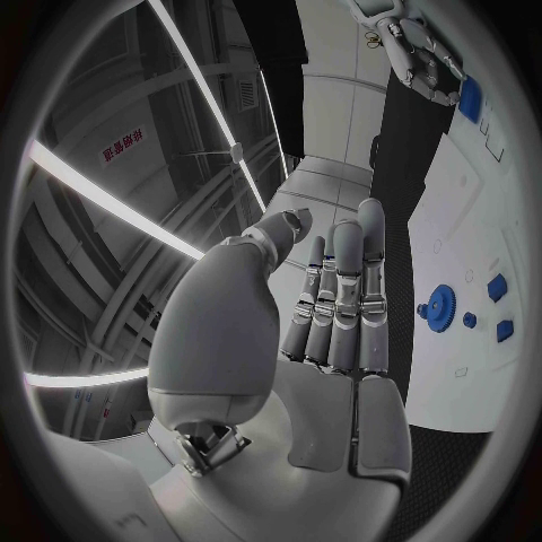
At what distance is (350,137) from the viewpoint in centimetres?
152.7

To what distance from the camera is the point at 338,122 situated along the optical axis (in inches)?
57.44

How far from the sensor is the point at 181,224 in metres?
2.022

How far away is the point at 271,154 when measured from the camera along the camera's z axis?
327.3 cm

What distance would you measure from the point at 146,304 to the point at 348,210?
10.100ft

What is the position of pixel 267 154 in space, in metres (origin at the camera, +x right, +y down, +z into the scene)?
(-0.150, -2.149, 3.130)

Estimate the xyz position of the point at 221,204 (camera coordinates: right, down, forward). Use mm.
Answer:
(-937, -956, 2579)

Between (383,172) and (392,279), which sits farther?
(383,172)

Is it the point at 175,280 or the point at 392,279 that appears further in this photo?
the point at 175,280

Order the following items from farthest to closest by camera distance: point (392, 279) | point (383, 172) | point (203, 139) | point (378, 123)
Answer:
1. point (203, 139)
2. point (378, 123)
3. point (383, 172)
4. point (392, 279)

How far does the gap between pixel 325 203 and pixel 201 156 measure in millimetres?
2078

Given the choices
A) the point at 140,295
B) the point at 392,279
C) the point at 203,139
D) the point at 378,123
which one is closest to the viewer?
the point at 392,279

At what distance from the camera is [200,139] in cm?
205.0

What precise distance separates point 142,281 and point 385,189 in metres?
2.662

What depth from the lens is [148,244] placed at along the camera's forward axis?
1678 mm

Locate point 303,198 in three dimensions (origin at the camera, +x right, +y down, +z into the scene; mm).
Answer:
(396, -776, 1930)

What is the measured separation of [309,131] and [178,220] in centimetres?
205.3

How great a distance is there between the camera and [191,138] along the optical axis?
2.019 metres

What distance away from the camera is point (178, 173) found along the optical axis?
81.26 inches

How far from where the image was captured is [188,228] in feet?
6.668

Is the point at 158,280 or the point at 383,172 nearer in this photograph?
the point at 383,172

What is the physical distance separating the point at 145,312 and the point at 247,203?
2413 mm

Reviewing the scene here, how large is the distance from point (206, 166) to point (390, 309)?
2.842 meters
